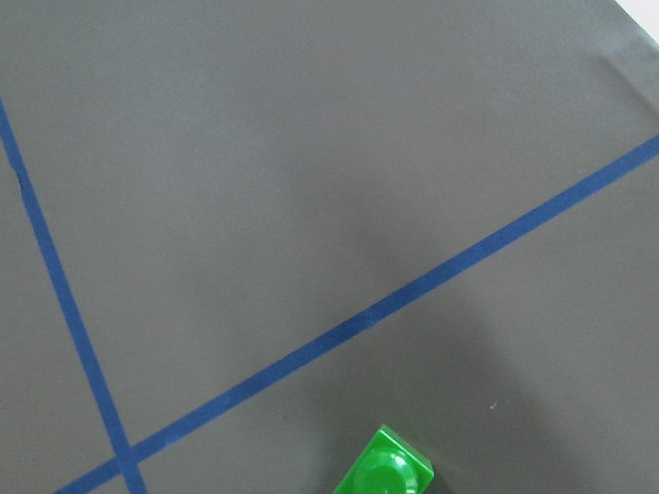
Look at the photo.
### What's the depth of the spot at (x=478, y=462) in this frame? Reply in plain English.
The spot at (x=478, y=462) sits about 25.1 centimeters away.

### Checking: how far is the spot at (x=116, y=172) from the spot at (x=478, y=462)? Reply in plain English.
The distance is about 28.9 centimeters.

### What distance separates the spot at (x=116, y=172) from the camera? Reply in plain English.
Roughly 32.9 centimeters.

### Tell me the distance between the camera and the spot at (x=56, y=122). Reply in plain English.
I'd say 34.7 centimeters.

### How far into the scene is the spot at (x=83, y=293), counting from the camera? Reply in plain English.
Maybe 30.9 centimeters.

### From the camera, how far is the spot at (x=39, y=258)? Reply in plain English.
32.0 centimeters or so.

### From this vantage point, how far off is the spot at (x=156, y=445)? Reply in plain English.
It's roughly 27.7 centimeters from the lens.

### Estimate the camera's range to the spot at (x=231, y=364). Reply in plain English.
Approximately 28.4 centimeters.

